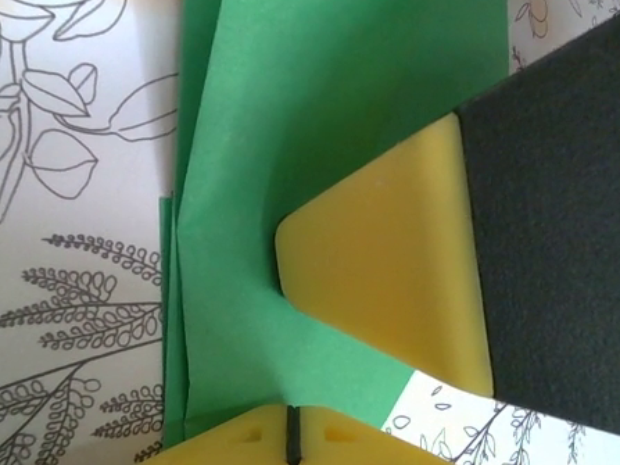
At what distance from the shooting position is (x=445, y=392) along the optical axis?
12.7 centimetres

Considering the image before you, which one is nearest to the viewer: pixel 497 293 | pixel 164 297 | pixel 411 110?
pixel 497 293

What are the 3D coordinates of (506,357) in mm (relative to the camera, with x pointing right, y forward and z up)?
(23, 64, -15)

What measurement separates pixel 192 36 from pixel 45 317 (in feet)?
0.16

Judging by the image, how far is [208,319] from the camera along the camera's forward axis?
0.09m

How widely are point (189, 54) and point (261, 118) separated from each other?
1.6cm

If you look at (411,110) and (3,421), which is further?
(411,110)

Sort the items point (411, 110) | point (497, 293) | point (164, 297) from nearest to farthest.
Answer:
point (497, 293) → point (164, 297) → point (411, 110)

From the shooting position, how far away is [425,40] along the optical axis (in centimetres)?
12.7

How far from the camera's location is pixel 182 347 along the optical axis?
3.37 inches

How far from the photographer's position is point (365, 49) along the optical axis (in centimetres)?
11.1

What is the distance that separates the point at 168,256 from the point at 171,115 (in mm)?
22

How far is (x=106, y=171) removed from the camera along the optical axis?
79 mm

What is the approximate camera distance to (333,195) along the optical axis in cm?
7.8

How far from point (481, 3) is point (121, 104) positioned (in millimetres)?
103

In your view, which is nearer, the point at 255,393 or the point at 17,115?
the point at 17,115

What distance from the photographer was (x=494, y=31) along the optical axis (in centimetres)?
14.5

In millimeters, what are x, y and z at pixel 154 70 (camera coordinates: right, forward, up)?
(-24, 84, 26)

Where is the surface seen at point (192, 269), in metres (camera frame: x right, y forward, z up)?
(-0.019, 0.086, -0.006)

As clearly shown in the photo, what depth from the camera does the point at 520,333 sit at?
6.3 cm

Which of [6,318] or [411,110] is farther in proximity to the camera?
[411,110]
